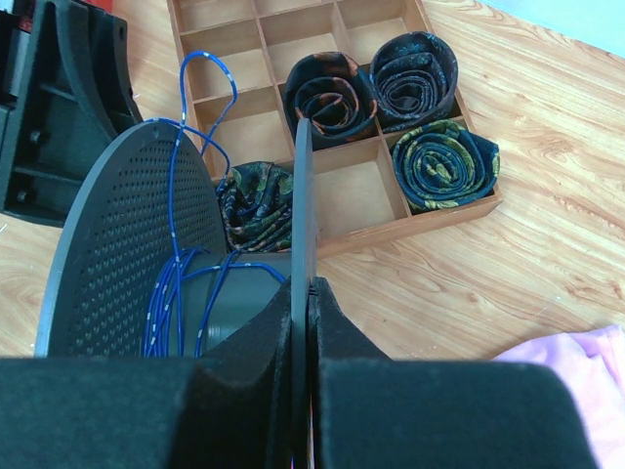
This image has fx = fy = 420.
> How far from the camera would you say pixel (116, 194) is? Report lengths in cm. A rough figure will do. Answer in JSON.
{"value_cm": 14}
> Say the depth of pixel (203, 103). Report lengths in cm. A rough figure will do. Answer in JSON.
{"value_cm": 42}
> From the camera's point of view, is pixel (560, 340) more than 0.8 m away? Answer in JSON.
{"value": false}
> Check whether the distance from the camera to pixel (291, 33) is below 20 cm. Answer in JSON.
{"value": false}
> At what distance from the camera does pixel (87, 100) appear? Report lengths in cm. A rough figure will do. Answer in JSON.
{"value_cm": 19}
